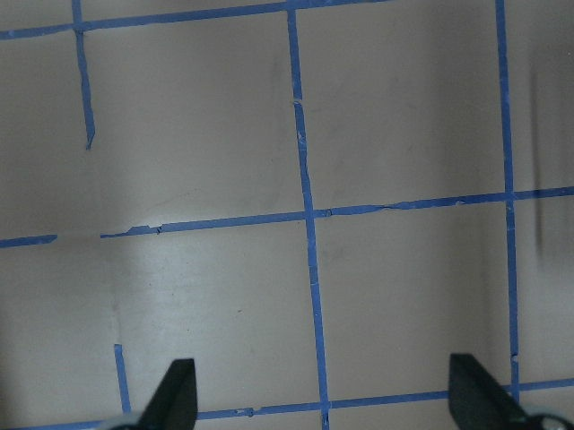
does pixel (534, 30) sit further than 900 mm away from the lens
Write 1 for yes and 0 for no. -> 0
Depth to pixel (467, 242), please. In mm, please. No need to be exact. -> 497 mm
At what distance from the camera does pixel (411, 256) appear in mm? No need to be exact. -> 498 mm
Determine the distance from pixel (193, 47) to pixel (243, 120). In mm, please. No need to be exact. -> 100 mm
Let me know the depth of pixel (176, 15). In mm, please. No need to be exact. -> 471 mm
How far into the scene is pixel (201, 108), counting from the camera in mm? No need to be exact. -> 482 mm
